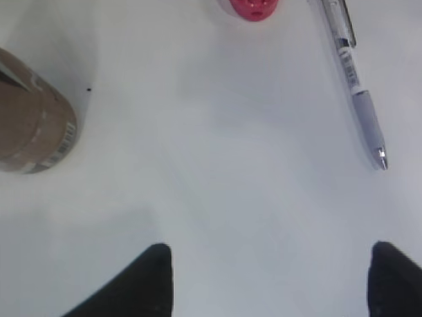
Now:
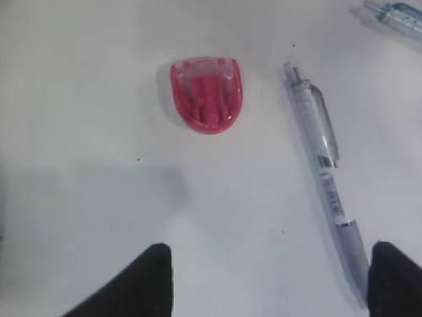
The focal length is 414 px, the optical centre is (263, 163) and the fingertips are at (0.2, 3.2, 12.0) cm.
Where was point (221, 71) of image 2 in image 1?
out of view
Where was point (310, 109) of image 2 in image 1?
[333, 2]
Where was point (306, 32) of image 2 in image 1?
out of view
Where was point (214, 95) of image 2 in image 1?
out of view
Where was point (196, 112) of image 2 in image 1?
out of view
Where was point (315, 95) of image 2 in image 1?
out of view
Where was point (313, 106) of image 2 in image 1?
[335, 0]
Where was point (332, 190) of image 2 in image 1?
[349, 65]
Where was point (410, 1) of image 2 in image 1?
out of view
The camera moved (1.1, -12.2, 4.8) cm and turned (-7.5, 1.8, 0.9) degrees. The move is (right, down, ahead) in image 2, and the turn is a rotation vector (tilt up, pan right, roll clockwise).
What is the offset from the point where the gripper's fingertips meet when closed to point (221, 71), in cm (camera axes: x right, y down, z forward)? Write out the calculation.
Match in image 1: out of view, so can't triangulate
Depth by eye ≈ 21.7 cm
Right of the camera = (x - centre x) × depth / focal length = (221 - 263) × 21.7 / 414 = -2.2 cm
Down from the camera = (y - centre y) × depth / focal length = (71 - 163) × 21.7 / 414 = -4.8 cm
From the fingertips = (right, down, depth) - fingertips = (-2.2, -4.8, 21.7) - (0.2, 3.2, 12.0) = (-2.4, -8.0, 9.7) cm
If I closed now, would that point be between the fingertips? no
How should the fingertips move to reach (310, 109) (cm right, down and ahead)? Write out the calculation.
Match in image 1: (333, 2)
Lens distortion: small
Without the rotation = (333, 2) rotated by (7.5, -1.8, -0.9) degrees = (321, -64)
Disparity in y = -64 - 109 = -173 px
Pixels from centre = -64 - 163 = -227 px
Depth = (focal length × move down - pixels from centre × move ahead) / disparity = (414 × (-12.2) - (-227) × 4.8) / (-173) = (-5050.8 - (-1089.6)) / (-173) = -3961.2 / (-173) = 22.9 cm
Right of the camera = (x - centre x) × depth / focal length = (310 - 263) × 22.9 / 414 = 2.6 cm
Down from the camera = (y - centre y) × depth / focal length = (109 - 163) × 22.9 / 414 = -3.0 cm
From the fingertips = (right, down, depth) - fingertips = (2.6, -3.0, 22.9) - (0.2, 3.2, 12.0) = (2.4, -6.2, 10.9) cm
If I closed now, would that point be between the fingertips? no
